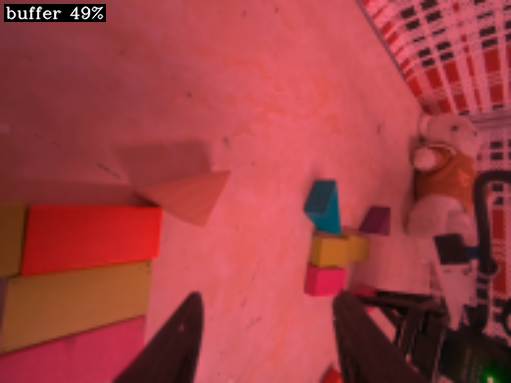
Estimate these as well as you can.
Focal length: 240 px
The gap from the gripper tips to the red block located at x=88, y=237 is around 3.9 inches.
